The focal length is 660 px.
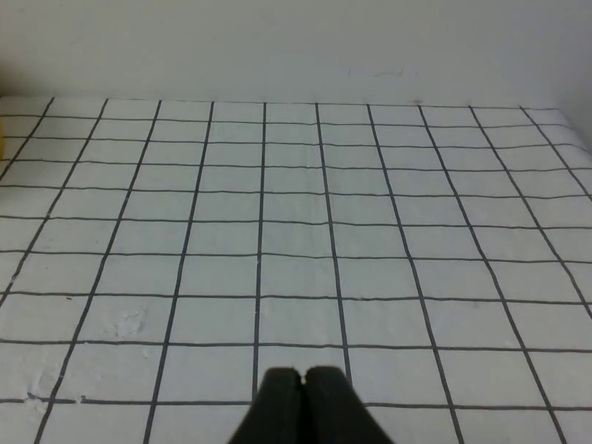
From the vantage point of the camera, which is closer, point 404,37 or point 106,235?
point 106,235

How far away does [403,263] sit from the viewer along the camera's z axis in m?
0.403

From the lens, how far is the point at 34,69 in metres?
0.569

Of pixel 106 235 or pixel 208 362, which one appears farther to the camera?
pixel 106 235

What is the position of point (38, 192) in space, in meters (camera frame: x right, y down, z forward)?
(-0.177, -0.020, 0.446)

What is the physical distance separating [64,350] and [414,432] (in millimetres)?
174

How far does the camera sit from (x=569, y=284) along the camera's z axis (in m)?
0.398

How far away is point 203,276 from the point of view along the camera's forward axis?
1.244 feet

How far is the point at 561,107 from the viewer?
62.1cm

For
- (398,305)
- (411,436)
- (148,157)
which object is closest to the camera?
(411,436)

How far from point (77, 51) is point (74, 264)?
256 millimetres

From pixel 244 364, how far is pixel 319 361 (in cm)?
3.8

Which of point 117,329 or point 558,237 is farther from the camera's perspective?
point 558,237

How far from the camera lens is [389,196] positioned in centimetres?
46.9

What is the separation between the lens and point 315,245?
1.356ft

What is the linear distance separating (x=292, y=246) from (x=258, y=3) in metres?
0.243

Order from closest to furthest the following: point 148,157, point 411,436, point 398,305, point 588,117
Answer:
1. point 411,436
2. point 398,305
3. point 148,157
4. point 588,117

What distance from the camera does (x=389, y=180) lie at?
489mm

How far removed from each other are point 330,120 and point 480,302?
0.245 meters

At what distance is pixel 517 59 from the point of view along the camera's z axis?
1.943 ft

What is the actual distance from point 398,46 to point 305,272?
10.86 inches

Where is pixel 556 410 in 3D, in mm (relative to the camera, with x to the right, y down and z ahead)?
(122, 89, 313)

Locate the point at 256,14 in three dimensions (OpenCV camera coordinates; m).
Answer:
(-0.033, -0.173, 0.556)
